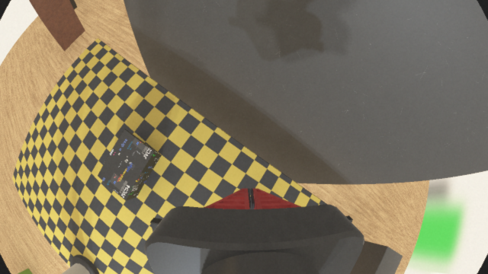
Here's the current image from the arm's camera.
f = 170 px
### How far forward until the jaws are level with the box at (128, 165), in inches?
Approx. 3.2 inches.

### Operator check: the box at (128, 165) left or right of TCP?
From what I can see, left.

